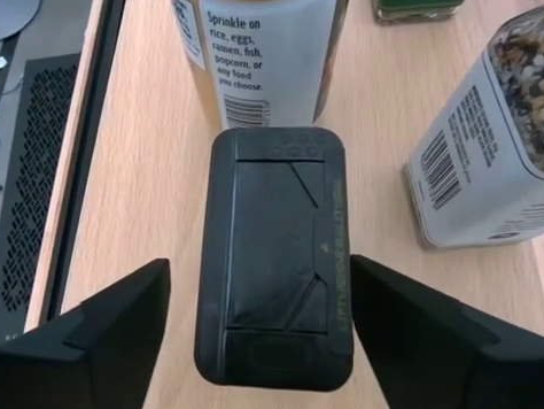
1. What's the span of the dark square tin along its longest direction (centimetres)?
close to 5.5 centimeters
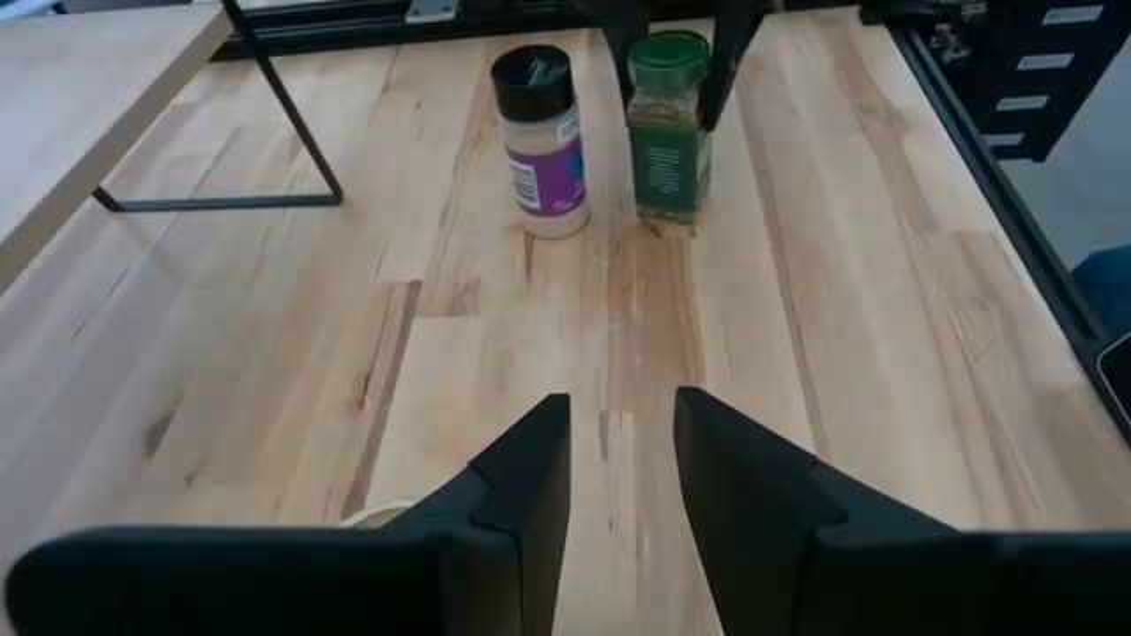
2. What's the span of the dark-lidded jar along its longest direction (centimetres)?
close to 11.7 centimeters
